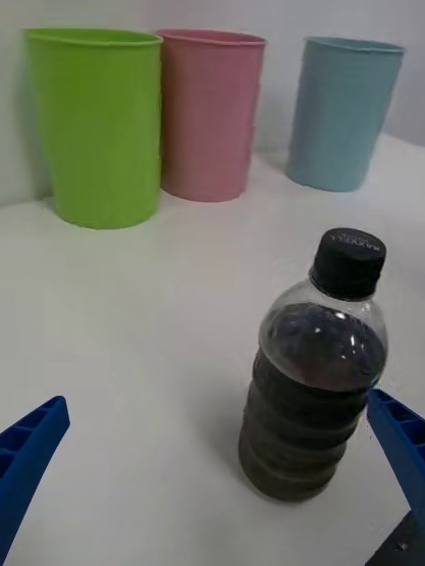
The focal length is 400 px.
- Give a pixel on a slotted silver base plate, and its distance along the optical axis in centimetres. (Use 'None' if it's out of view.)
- None
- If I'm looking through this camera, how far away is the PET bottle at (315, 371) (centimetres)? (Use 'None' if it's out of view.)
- 19.1 centimetres
